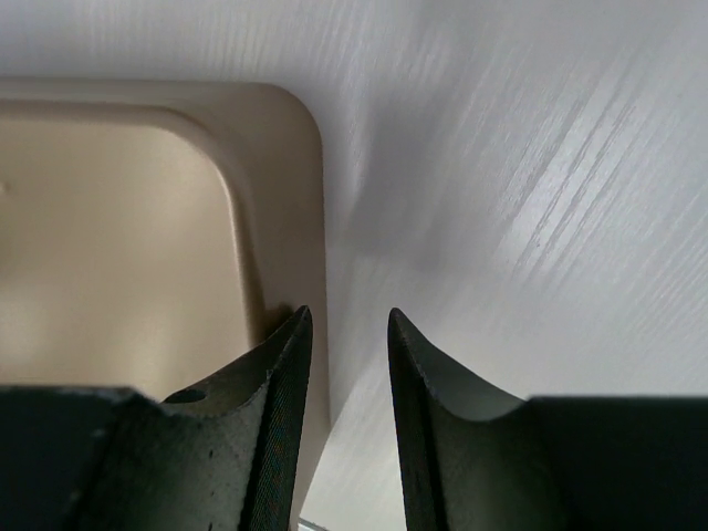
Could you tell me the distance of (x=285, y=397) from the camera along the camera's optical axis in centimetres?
9.0

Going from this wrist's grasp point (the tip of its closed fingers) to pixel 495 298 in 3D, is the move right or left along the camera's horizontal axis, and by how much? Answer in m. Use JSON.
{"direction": "right", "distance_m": 0.056}

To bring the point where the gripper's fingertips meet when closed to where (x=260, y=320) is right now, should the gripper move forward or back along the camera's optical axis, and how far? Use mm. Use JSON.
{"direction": "back", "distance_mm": 20}

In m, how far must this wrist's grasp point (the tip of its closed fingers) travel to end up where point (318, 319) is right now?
0.027

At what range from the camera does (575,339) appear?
0.166 metres

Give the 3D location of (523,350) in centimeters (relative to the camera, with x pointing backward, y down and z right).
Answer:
(-17.3, 3.4, 6.7)

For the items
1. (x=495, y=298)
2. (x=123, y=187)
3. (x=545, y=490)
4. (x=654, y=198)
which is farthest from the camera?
(x=495, y=298)

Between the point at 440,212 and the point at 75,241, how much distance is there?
11.9 cm

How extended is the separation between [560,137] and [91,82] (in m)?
0.160

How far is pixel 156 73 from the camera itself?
0.157 m

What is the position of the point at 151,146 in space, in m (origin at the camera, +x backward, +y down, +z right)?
(-0.108, -0.030, -0.051)

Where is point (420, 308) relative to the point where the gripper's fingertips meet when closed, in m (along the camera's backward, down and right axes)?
(-0.026, -0.001, 0.029)

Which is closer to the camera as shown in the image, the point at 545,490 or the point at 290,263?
the point at 545,490

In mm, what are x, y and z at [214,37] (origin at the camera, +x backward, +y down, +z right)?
(-147, -78, -48)

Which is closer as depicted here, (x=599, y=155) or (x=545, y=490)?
(x=545, y=490)

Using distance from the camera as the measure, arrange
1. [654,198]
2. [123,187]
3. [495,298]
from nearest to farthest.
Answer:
[123,187] < [654,198] < [495,298]

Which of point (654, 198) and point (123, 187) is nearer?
point (123, 187)

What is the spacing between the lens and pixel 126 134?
108 mm

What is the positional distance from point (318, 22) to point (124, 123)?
0.227 ft

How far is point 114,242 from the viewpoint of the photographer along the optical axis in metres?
0.126

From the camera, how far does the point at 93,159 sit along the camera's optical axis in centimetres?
11.4

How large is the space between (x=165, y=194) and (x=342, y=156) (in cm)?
6.4

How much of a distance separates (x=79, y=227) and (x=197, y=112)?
5.2 centimetres

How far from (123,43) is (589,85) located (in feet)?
0.521

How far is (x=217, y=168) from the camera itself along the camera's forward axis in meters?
0.108

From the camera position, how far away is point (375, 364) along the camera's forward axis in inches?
7.64

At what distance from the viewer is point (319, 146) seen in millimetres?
153
